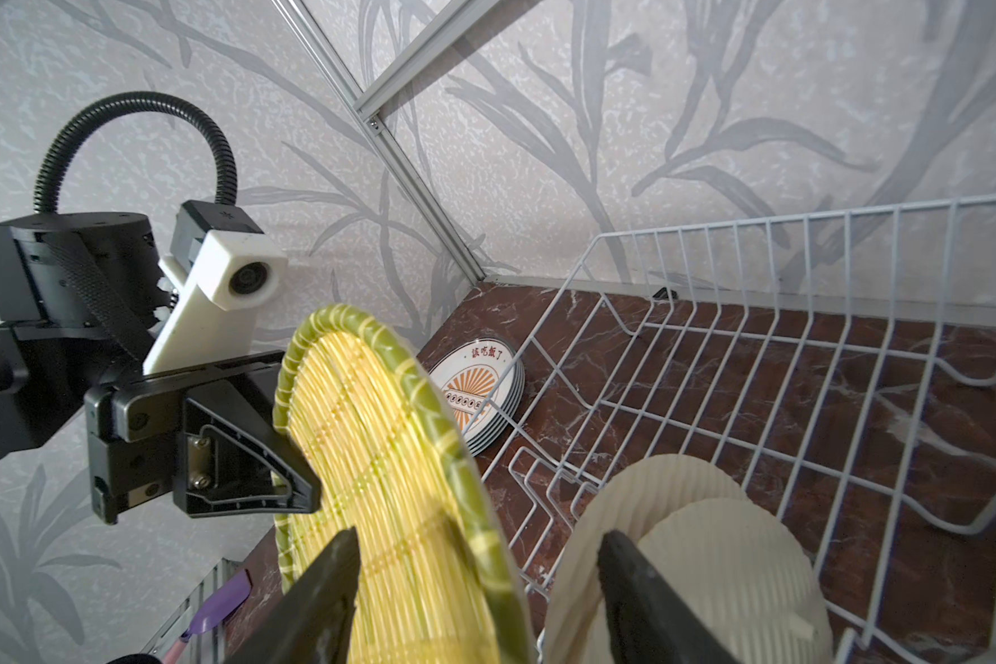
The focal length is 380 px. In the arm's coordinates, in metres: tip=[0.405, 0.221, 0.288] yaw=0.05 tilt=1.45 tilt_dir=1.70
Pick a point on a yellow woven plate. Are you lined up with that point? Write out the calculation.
Yellow woven plate: at (362, 409)
Spot straight below the gripper: (478, 545)
Gap right in the picture ≈ -0.035 m
Gap up in the picture ≈ 0.044 m
Picture right, in the arm's axes = (cos(yaw), sin(yaw)) = (cos(0.05), sin(0.05)) = (0.999, 0.050)
Picture up, in the arm's axes = (-sin(yaw), cos(yaw)) = (-0.050, 0.999)
Move = gap right × picture right + gap up × picture up = -0.035 × (0.999, 0.050) + 0.044 × (-0.050, 0.999) = (-0.037, 0.042) m
Goal = tip + move = (0.405, 0.221) + (-0.037, 0.042) = (0.368, 0.263) m
Distance to move = √((-0.037)² + 0.042²) = 0.056 m
Lined up (within 0.02 m)? 0.056 ≥ 0.02, so no
